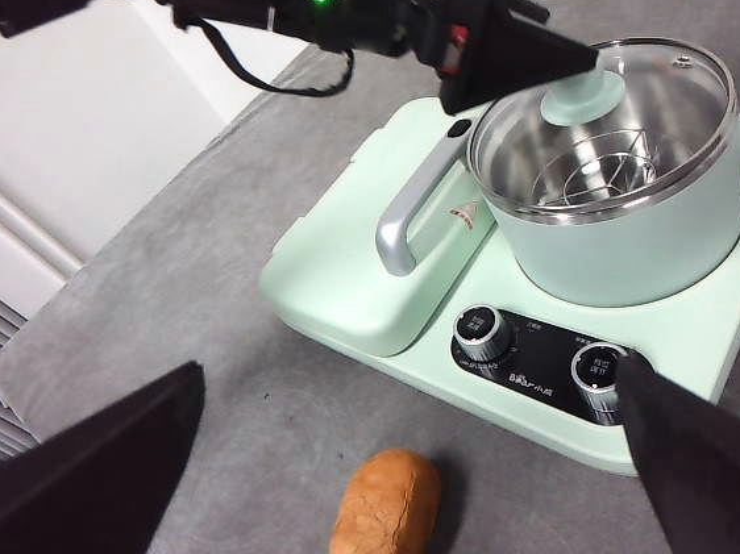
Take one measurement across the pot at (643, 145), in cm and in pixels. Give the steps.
Real span ≈ 14.4 cm
Edge pixels: (599, 55), (715, 266)
Span in the image = √((715 − 599)² + (266 − 55)²) = 241 px
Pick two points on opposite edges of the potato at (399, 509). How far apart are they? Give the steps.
Real span ≈ 6.1 cm
Edge pixels: (343, 495), (435, 519)
Span in the image = √((435 − 343)² + (519 − 495)²) = 95 px
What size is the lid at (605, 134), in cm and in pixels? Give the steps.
Real span ≈ 15.1 cm
Edge pixels: (490, 199), (725, 69)
Span in the image = √((725 − 490)² + (199 − 69)²) = 269 px
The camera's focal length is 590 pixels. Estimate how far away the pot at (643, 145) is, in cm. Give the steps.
Distance = focal length × real span ÷ span in the image = 590 × 14.4 ÷ 241 = 35.3 cm
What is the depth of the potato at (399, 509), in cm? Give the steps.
Distance = focal length × real span ÷ span in the image = 590 × 6.1 ÷ 95 = 37.9 cm
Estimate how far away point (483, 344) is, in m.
0.379
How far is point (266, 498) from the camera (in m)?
0.461
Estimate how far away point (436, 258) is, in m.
0.433
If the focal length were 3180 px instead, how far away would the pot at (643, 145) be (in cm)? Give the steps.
Distance = focal length × real span ÷ span in the image = 3180 × 14.4 ÷ 241 = 190.0 cm
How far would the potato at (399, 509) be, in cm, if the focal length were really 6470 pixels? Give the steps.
Distance = focal length × real span ÷ span in the image = 6470 × 6.1 ÷ 95 = 415.4 cm
